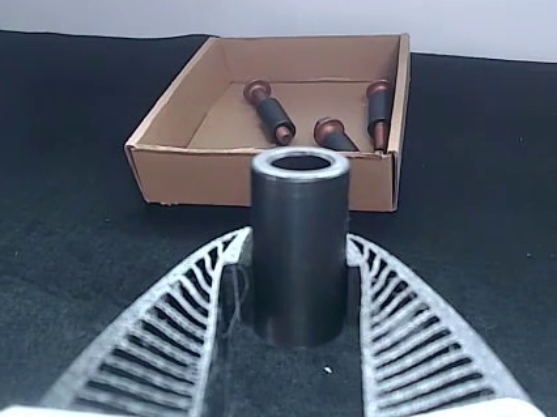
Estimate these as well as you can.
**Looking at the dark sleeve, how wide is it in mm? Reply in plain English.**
Measured across, the dark sleeve comes to 19 mm.

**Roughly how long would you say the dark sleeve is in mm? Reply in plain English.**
Measured along its longest side, the dark sleeve is about 41 mm.

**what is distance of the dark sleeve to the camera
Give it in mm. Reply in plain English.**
The dark sleeve has a depth from the camera of 116 mm.

